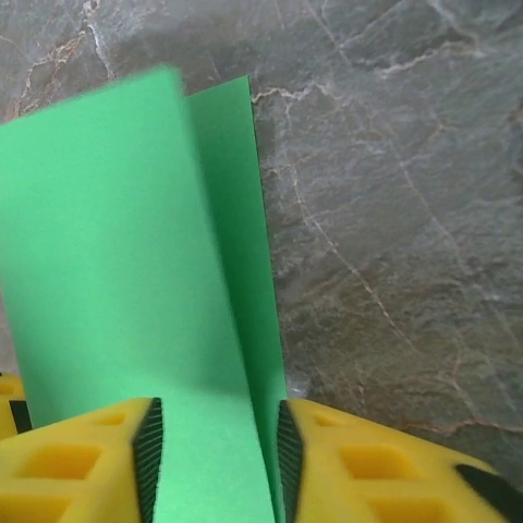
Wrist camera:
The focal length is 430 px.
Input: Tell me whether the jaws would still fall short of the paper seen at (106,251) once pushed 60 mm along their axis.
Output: No.
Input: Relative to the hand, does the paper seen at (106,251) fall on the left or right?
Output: Left, judging by the image.
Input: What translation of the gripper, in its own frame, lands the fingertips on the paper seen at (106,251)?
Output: Move the gripper 28 mm left, 28 mm up and 27 mm forward.
